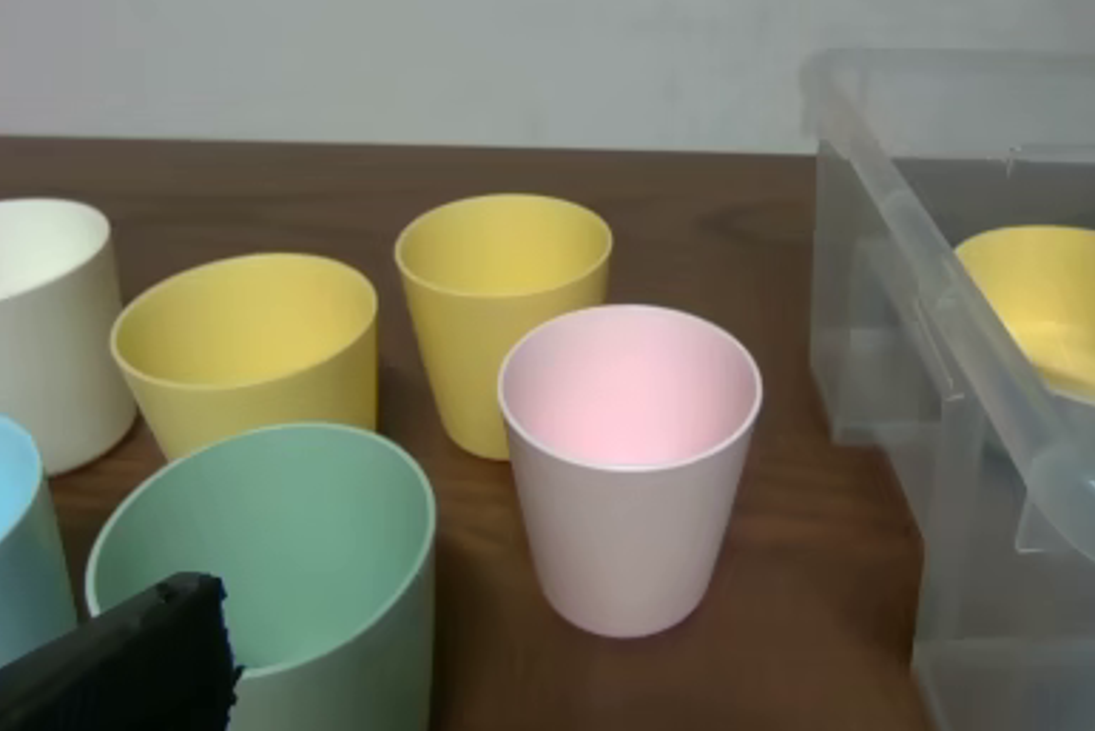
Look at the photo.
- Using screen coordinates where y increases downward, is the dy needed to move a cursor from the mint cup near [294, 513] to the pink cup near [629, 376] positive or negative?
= negative
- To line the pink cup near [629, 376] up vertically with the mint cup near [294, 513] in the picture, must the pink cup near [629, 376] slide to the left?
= yes
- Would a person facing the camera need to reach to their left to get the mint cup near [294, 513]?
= no
